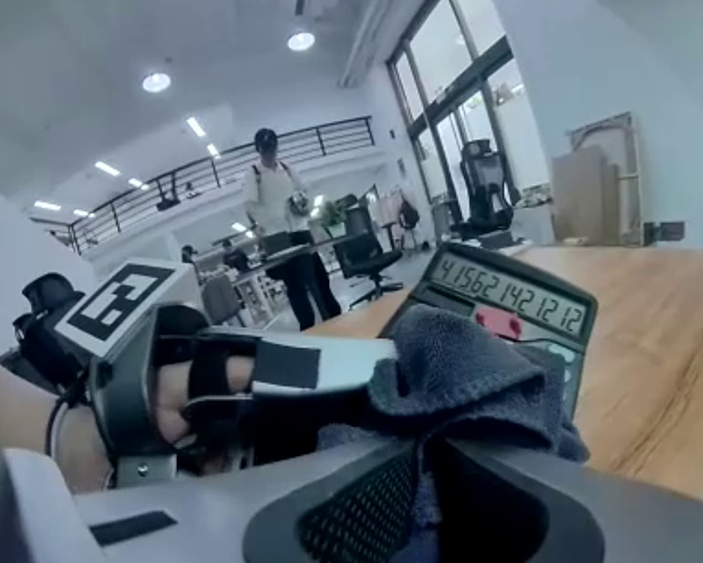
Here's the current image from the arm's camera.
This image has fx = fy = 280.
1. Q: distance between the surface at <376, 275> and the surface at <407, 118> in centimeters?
458 centimetres
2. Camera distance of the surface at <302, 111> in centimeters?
577 centimetres
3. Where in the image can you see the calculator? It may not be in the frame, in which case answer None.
<510, 315>
